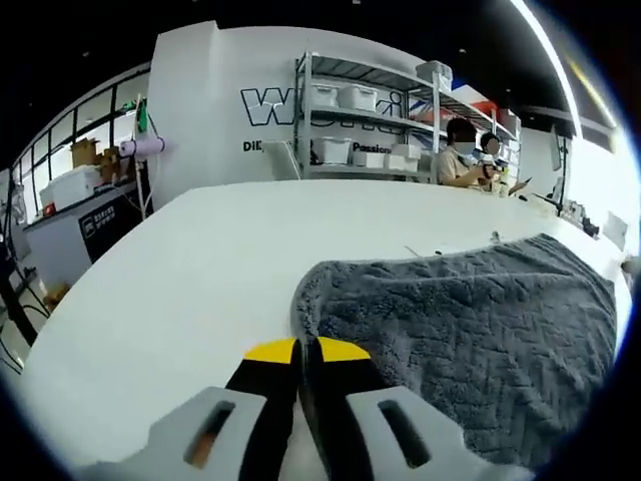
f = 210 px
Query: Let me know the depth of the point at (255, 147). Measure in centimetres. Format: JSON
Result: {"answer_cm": 231.3}
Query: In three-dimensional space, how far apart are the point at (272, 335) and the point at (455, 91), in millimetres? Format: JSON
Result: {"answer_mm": 4776}
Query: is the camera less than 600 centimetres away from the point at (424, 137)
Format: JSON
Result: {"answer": true}
